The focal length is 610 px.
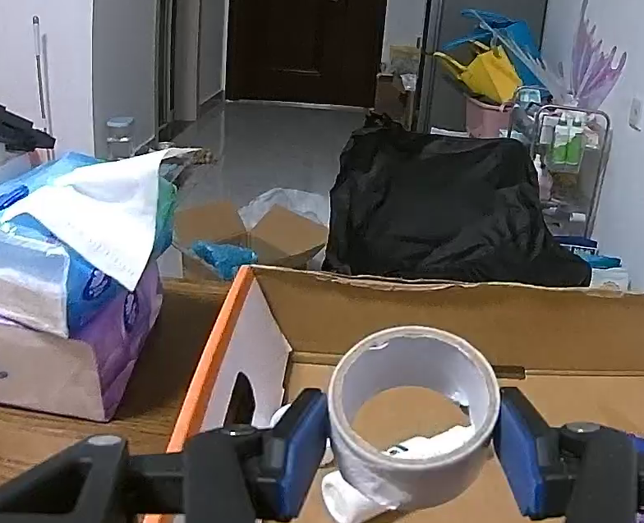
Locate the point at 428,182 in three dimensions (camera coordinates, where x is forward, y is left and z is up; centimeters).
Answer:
(141.9, -24.7, 18.5)

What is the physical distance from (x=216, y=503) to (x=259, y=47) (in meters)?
4.672

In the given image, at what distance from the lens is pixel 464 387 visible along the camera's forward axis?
0.151 meters

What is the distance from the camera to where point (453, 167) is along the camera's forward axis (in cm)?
141.6

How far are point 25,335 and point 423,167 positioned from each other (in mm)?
1204

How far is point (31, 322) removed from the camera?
315 millimetres

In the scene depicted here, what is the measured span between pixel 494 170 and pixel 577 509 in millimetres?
1399

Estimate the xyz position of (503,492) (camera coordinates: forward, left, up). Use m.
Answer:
(0.307, -0.095, -0.126)

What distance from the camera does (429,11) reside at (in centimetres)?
269.0

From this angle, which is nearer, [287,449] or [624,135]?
[287,449]

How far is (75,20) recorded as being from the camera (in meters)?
2.314

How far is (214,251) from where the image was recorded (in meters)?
1.727

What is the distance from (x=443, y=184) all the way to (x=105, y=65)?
1.834 metres

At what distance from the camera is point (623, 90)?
1688mm

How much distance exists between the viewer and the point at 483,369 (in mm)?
142

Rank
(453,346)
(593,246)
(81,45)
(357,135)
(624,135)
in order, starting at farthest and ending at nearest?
(81,45) > (593,246) > (624,135) > (357,135) > (453,346)

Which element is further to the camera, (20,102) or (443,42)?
(443,42)

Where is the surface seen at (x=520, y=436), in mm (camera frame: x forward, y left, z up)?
(115, -39, -35)

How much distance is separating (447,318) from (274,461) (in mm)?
301

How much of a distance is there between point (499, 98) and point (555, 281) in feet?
4.439

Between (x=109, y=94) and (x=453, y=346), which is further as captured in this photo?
(x=109, y=94)

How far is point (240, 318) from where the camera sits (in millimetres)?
343

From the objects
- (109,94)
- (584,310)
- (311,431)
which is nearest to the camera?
(311,431)
